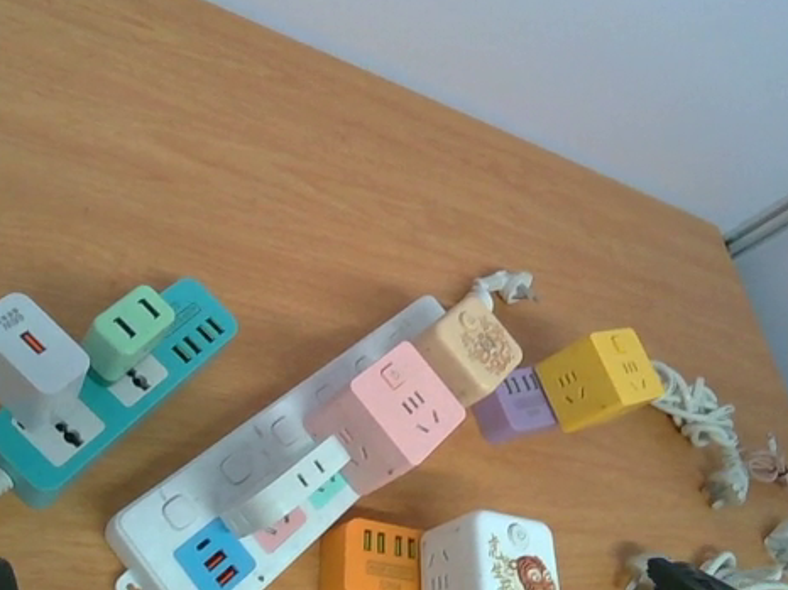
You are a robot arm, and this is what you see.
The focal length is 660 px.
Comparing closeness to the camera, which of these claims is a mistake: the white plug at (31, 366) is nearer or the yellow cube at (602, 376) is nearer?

the yellow cube is nearer

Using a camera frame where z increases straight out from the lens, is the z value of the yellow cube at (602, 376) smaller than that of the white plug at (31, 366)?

no

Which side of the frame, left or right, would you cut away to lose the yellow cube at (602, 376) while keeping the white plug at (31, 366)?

right

